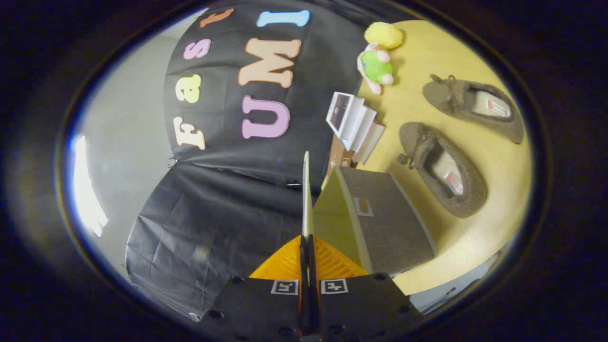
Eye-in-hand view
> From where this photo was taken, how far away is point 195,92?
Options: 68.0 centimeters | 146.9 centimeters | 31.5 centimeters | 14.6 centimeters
68.0 centimeters
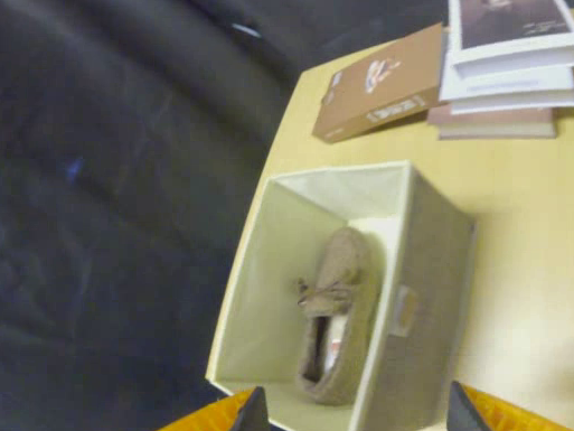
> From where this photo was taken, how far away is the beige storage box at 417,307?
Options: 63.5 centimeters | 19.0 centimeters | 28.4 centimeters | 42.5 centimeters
28.4 centimeters
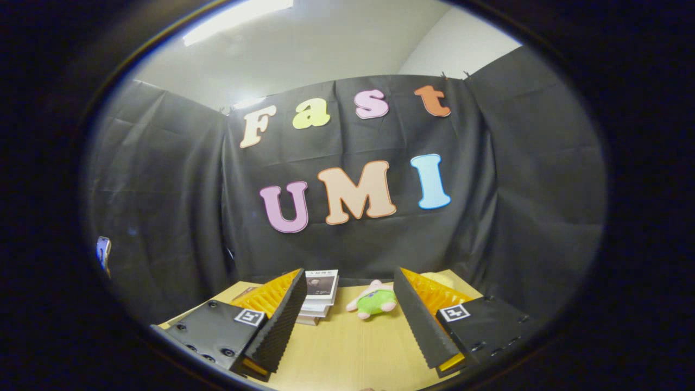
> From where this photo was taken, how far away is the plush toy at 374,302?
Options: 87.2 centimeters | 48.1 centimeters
48.1 centimeters
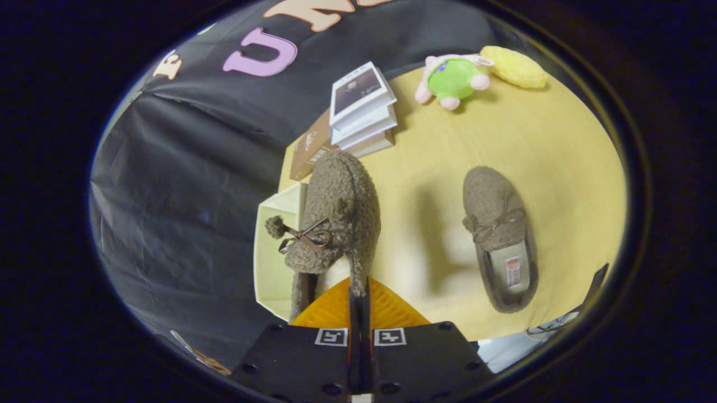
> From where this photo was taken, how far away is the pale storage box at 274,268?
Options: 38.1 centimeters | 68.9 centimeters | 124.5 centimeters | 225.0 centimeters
38.1 centimeters
